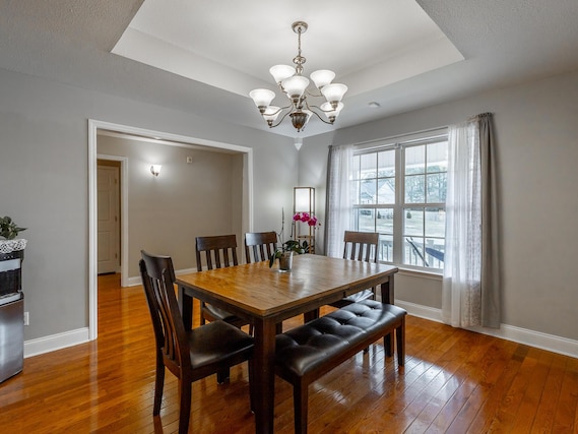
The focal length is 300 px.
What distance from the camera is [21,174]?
2.60m

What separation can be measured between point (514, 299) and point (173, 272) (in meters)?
3.09

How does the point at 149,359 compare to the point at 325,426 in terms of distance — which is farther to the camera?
the point at 149,359

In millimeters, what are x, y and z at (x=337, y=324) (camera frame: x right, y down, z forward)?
(336, 742, 2072)

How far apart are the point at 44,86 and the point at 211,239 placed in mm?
1988

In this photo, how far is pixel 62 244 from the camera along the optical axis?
280cm

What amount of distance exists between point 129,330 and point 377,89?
350 cm

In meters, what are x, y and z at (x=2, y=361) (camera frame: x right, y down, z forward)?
(-2.07, 1.04, 2.20)

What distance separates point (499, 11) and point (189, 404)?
2.83m

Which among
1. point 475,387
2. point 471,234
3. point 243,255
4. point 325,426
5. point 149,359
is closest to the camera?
point 325,426

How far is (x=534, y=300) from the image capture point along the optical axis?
274 centimetres

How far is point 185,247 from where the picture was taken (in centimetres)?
553

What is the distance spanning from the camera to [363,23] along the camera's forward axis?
2.26 m

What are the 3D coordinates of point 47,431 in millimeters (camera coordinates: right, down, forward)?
(-1360, 1206, 1712)

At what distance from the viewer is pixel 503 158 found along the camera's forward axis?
114 inches

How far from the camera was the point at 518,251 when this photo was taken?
9.28ft

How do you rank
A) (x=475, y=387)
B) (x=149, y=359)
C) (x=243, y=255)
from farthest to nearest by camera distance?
(x=243, y=255)
(x=149, y=359)
(x=475, y=387)

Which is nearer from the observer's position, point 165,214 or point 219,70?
point 219,70

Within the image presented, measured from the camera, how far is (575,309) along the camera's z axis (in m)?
2.54

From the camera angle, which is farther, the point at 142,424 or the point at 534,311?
the point at 534,311

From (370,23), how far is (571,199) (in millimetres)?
2244

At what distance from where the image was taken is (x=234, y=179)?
6127 mm

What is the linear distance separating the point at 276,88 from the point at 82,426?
3.21m
